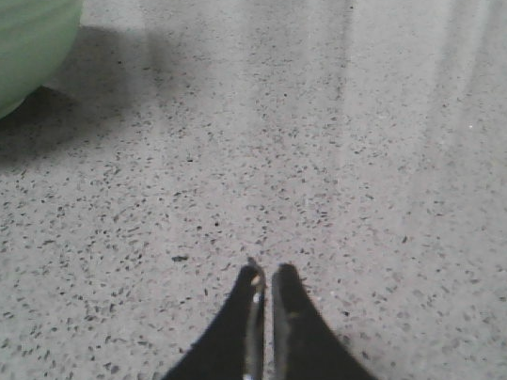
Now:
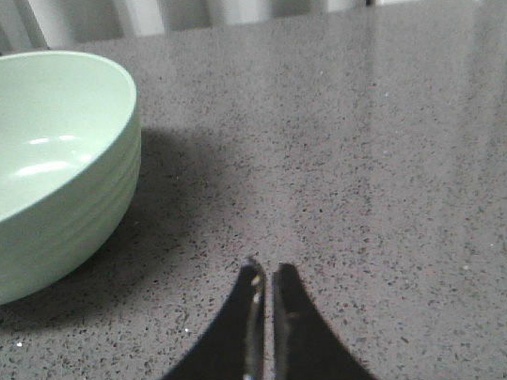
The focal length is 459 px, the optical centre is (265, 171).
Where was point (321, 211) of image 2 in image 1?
[285, 95]
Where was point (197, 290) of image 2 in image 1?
[134, 150]
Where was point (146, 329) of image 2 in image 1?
[66, 179]
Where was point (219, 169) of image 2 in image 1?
[176, 59]
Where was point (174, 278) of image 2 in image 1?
[109, 140]
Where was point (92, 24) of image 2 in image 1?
out of view
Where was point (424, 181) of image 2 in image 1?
[399, 77]
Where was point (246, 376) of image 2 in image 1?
on the gripper
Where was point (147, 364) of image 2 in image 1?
[61, 208]
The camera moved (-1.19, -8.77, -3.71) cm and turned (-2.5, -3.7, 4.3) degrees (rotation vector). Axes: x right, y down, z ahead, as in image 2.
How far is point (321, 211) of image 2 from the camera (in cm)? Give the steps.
Same point in image 1: (285, 95)
Lens distortion: small
Corrected for the turn = (285, 95) rotated by (2.5, 3.7, -4.3) degrees = (308, 71)
Parallax in y = 71 − 211 = -140 px
Pixels from centre = 71 − 171 = -100 px
Depth = (focal length × move down − pixels from centre × move ahead) ÷ parallax = (459 × (-8.77) − (-100) × (-3.71)) ÷ (-140) = (-4025.43 − 371) ÷ (-140) = -4396.43 ÷ (-140) = 31.4 cm
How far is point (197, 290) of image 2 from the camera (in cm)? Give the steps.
Same point in image 1: (134, 150)
Lens distortion: small
Corrected for the turn = (134, 150) rotated by (2.5, 3.7, -4.3) degrees = (163, 139)
Parallax in y = 139 − 290 = -151 px
Pixels from centre = 139 − 171 = -32 px
Depth = (focal length × move down − pixels from centre × move ahead) ÷ parallax = (459 × (-8.77) − (-32) × (-3.71)) ÷ (-151) = (-4025.43 − 118.72) ÷ (-151) = -4144.15 ÷ (-151) = 27.4 cm
